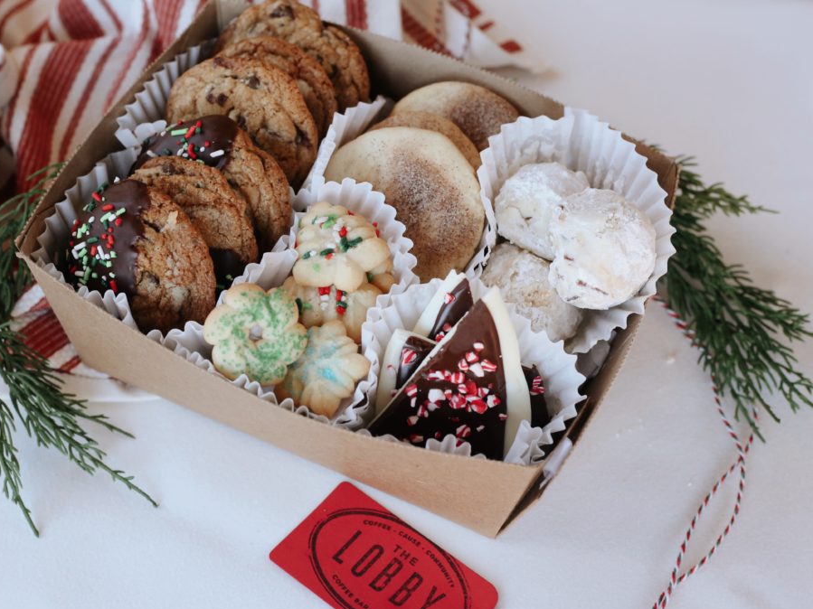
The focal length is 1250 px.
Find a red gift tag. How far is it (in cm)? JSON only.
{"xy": [384, 573], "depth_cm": 51.5}
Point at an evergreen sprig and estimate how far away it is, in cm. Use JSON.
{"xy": [8, 359], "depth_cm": 55.0}
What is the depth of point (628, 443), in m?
0.567
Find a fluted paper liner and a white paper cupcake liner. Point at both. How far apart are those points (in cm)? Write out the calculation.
Fluted paper liner: at (282, 271), depth: about 55.2 cm
White paper cupcake liner: at (601, 173), depth: about 60.1 cm
Gap in the image plane: about 15.8 cm
Depth gap = 60.1 - 55.2 = 4.9 cm
Distance = sqrt(gap in the image plane^2 + depth gap^2) = sqrt(15.8^2 + 4.9^2) = 16.5 cm
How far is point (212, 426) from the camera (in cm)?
55.7
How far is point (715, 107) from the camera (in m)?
0.731
